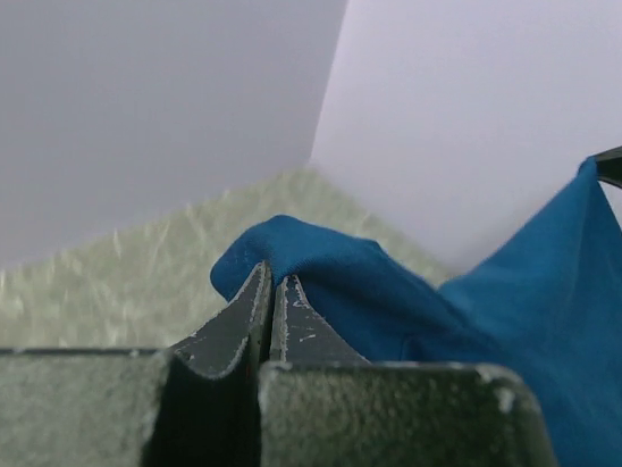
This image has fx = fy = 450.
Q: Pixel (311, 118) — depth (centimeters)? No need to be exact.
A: I'd say 101 cm.
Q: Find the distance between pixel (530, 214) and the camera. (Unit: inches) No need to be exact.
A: 31 in.
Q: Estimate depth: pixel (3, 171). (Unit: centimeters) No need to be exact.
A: The camera is 58 cm from pixel (3, 171).
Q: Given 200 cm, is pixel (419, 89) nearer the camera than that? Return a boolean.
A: True
